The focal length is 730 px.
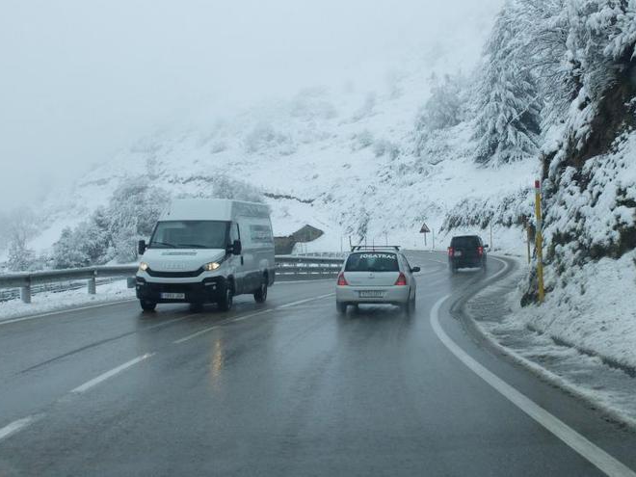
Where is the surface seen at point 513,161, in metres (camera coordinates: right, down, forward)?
(20.60, -8.14, 75.94)

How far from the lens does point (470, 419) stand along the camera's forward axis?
611 cm

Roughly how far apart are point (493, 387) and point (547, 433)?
180 cm

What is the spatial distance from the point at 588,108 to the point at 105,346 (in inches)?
407

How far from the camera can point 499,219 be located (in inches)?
2517

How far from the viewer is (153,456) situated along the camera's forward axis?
17.3 feet

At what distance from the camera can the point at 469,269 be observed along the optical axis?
1420 inches

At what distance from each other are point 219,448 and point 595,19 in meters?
11.9

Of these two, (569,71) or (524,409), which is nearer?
(524,409)

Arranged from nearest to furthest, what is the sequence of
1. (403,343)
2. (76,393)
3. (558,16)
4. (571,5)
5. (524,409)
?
(524,409), (76,393), (403,343), (571,5), (558,16)

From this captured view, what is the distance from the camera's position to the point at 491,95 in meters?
78.1

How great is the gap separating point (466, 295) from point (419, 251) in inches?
1868

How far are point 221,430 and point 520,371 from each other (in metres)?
3.87

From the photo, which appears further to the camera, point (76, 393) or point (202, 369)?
point (202, 369)

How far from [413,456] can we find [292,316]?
10718 mm

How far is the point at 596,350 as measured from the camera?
344 inches

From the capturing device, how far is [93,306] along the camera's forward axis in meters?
19.5

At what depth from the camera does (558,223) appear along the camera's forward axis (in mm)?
13946

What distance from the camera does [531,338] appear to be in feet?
35.5

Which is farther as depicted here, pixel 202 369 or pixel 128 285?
pixel 128 285

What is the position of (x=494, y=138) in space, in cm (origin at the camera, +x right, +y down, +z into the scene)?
(1893, -1073, 7708)

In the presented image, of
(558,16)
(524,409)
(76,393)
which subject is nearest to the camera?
(524,409)

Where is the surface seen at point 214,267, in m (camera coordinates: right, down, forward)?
(-2.37, 0.66, 16.78)
